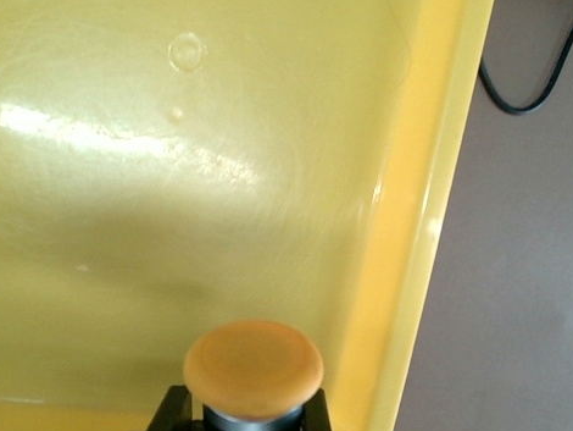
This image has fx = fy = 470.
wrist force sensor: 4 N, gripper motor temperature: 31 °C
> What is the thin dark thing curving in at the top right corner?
It looks like a black cable or cord.
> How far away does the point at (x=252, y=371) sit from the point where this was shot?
13.0 centimeters
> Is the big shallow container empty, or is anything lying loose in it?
The part of it that can be seen looks empty.
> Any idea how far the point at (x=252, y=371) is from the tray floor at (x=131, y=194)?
11.8 centimeters
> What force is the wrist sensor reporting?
The wrist force sensor reports 4 N.
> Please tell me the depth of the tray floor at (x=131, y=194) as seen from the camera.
21.6 centimeters
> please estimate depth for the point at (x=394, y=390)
23.3 centimeters
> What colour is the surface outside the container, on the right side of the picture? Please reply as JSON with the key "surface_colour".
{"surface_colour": "grey"}
